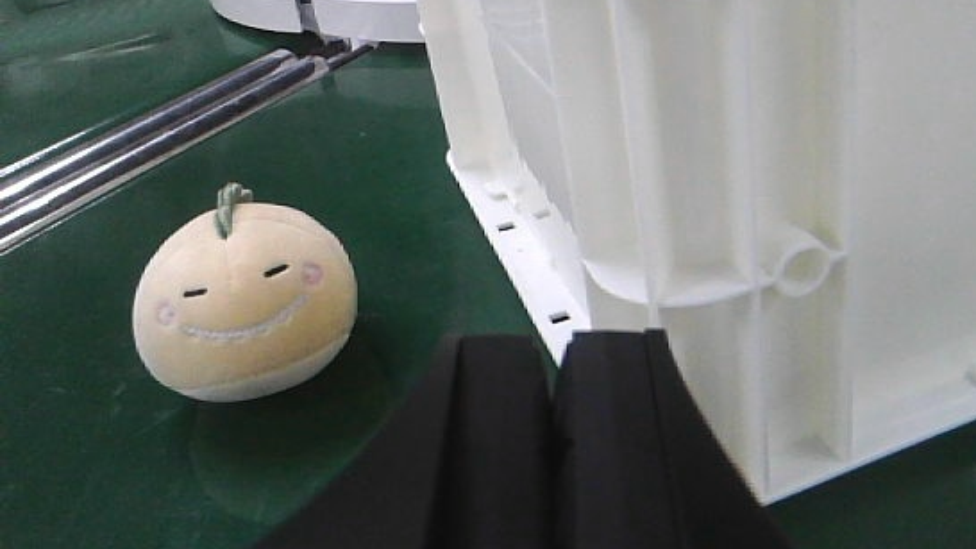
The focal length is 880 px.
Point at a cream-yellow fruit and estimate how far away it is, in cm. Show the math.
Pixel: (240, 315)
Edges: (244, 204), (244, 397)
Apparent size = 397 - 204 = 193 px
True size ~ 7.2 cm
Distance = focal length * true size / apparent size = 880 * 7.2 / 193 = 32.8 cm
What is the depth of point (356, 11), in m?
0.670
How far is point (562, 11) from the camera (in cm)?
20.4
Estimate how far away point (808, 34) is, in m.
0.209
